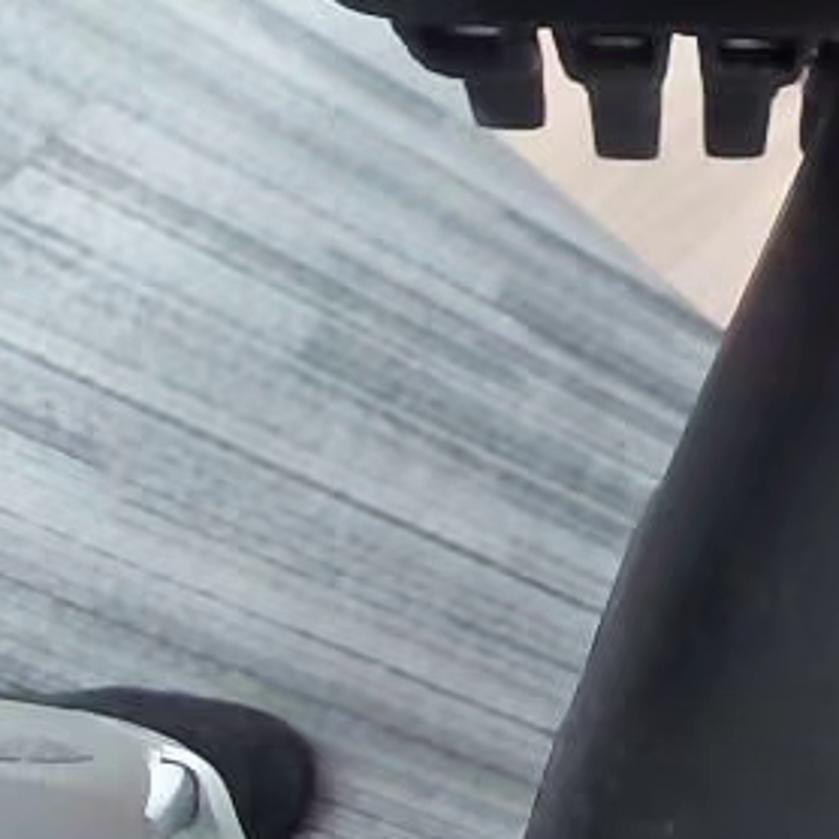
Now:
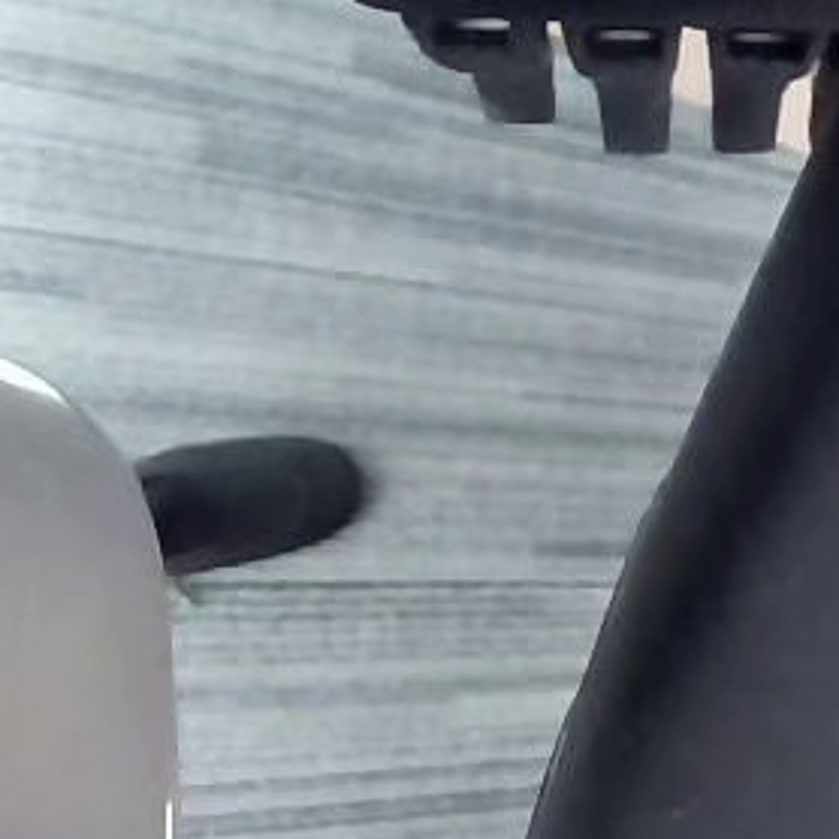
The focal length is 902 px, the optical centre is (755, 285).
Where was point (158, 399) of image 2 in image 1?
[128, 618]
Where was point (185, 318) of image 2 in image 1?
[204, 525]
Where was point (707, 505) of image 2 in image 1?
on the gripper
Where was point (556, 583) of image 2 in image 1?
out of view
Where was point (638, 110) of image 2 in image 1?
on the gripper
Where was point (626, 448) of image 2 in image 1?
out of view
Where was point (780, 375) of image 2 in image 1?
on the gripper
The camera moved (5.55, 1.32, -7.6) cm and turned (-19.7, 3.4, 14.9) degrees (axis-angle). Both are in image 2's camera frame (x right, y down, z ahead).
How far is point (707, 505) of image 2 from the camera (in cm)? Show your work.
Same point in image 1: it moves with the camera, so can't triangulate
Depth by eye ≈ 5.1 cm
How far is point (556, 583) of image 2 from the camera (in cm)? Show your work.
Same point in image 1: out of view, so can't triangulate
Depth by eye ≈ 59.0 cm
